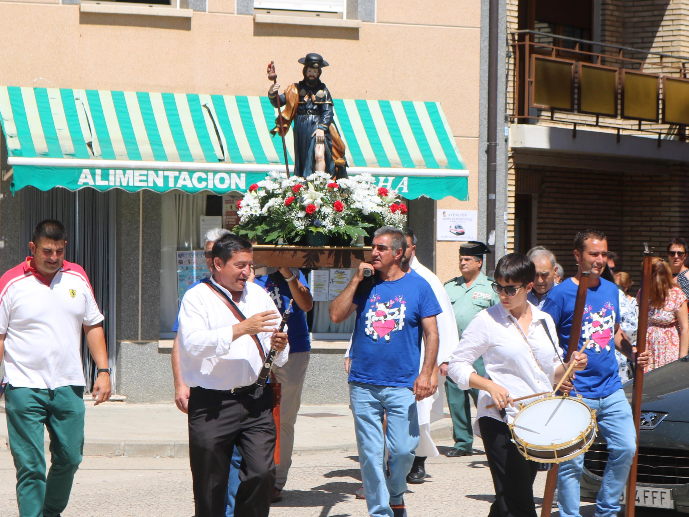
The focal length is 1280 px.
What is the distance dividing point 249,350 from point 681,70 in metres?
13.6

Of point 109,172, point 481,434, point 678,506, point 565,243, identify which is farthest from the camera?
point 565,243

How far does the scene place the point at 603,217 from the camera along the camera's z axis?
19.3 m

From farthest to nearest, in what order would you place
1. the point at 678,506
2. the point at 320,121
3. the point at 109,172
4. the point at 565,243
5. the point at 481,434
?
the point at 565,243
the point at 109,172
the point at 320,121
the point at 678,506
the point at 481,434

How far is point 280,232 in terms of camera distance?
826 centimetres

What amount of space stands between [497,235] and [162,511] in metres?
8.44

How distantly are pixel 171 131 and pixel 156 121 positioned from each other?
23cm

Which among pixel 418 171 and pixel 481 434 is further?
pixel 418 171

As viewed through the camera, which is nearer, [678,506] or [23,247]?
[678,506]

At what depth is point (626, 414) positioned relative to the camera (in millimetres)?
7350

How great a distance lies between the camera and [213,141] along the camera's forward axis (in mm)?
14341

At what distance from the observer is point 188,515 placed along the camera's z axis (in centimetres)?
844

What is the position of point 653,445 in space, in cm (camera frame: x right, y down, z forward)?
(187, 113, 763)

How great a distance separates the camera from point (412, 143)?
15029 millimetres

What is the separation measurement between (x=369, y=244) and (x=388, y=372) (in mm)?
1233

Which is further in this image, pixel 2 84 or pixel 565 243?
pixel 565 243

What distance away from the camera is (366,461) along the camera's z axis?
24.9ft

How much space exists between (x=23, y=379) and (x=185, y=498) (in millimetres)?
2480

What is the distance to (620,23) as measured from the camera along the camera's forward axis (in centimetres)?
1954

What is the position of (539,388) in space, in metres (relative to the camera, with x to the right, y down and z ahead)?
(0.97, 0.64, 6.27)

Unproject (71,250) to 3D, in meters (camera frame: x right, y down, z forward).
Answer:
(-3.06, -0.08, 14.56)

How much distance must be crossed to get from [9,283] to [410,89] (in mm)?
9264

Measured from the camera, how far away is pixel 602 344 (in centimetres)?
742
